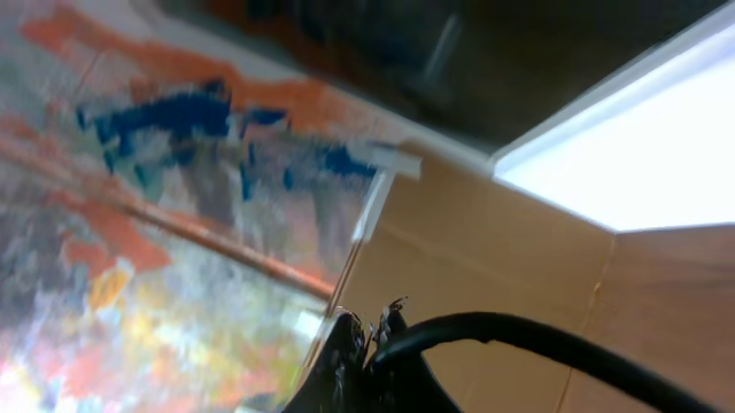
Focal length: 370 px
> Which one is more distant from the lens: the spot at (101, 275) or the spot at (620, 87)?
The spot at (101, 275).
> From where the camera sits, does the spot at (664, 134) lie nearer than the spot at (178, 366)? True or false?
True.
> Say the depth of the spot at (631, 115). In inches, please.
20.1 in.
> I want to know how far the spot at (690, 279) is from the camera. In inches, please.
27.5 in.
> Is the separation between the spot at (417, 62) and the camera under 20 in? True or false?
False.
> The spot at (178, 366) and the spot at (690, 279): distance? In inches, please.
42.7 in.
> Measure the spot at (664, 134) to the spot at (417, 62), straight line. In inches, please.
19.5 in.
